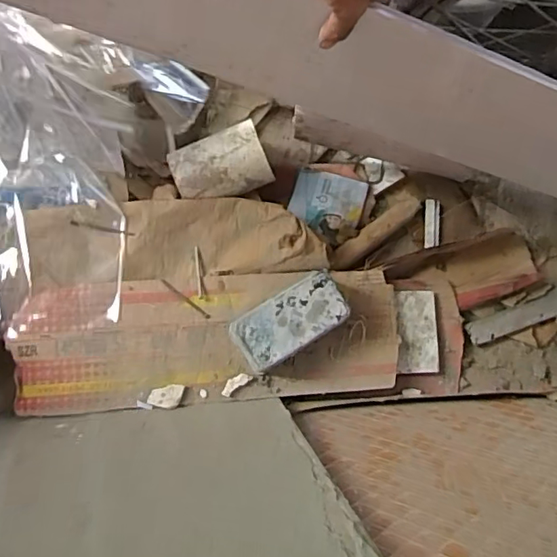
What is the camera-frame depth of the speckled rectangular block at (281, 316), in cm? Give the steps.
Edge pixels: (241, 352), (338, 289)
Real span across the view ≈ 14.1 cm
Apparent span = √((338 - 241)² + (352 - 289)²) = 116 px
Focal length ≈ 540 px
Distance from the camera = focal length · real span / apparent span = 540 · 14.1 / 116 = 65.6 cm
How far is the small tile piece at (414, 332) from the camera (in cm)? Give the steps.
Edge pixels: (416, 290), (418, 374)
Real span across the view ≈ 11.1 cm
Apparent span = √((418 - 416)² + (374 - 290)²) = 84 px
Distance from the camera = focal length · real span / apparent span = 540 · 11.1 / 84 = 71.4 cm
